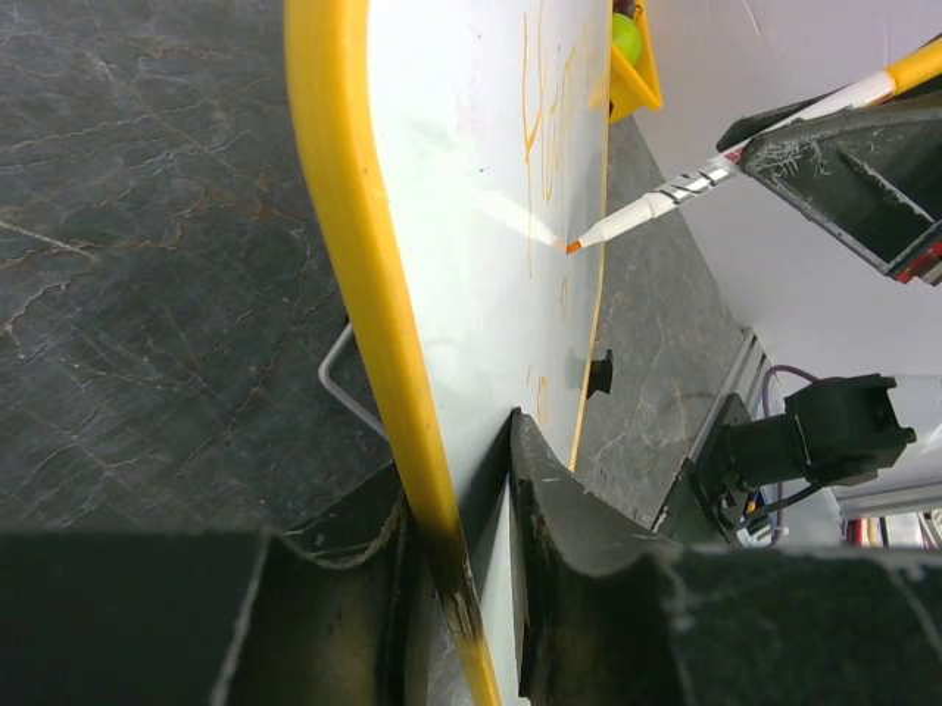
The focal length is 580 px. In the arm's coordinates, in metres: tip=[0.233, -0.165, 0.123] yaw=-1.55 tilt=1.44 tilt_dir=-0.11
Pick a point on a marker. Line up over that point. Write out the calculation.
Marker: pixel (920, 66)
Going straight down, the gripper lands at: (471, 429)
Error right in the image ≈ 0.111 m
Error up in the image ≈ 0.134 m
Image right, in the arm's axes = (cos(yaw), sin(yaw)) = (cos(-1.55), sin(-1.55)) = (0.021, -1.000)
Image up, in the arm's axes = (-sin(yaw), cos(yaw)) = (1.000, 0.021)
Move = error right * image right + error up * image up = 0.111 * (0.021, -1.000) + 0.134 * (1.000, 0.021) = (0.136, -0.108) m
Target = tip + move = (0.233, -0.165) + (0.136, -0.108) = (0.369, -0.273) m
Distance to move = sqrt(0.136^2 + (-0.108)^2) = 0.174 m
Lined up to begin with (within 0.02 m)? 0.174 >= 0.02, so no
